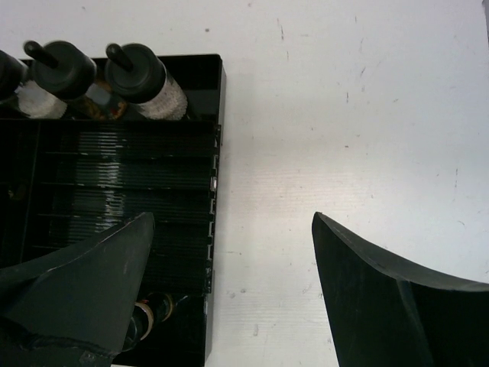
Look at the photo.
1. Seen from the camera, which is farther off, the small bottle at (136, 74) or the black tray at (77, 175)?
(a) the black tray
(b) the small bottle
(a) the black tray
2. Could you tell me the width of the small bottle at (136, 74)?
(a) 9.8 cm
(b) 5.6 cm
(b) 5.6 cm
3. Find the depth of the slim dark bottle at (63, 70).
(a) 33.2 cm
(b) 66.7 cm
(a) 33.2 cm
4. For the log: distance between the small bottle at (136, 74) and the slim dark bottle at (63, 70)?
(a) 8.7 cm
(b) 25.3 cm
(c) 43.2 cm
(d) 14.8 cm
(a) 8.7 cm
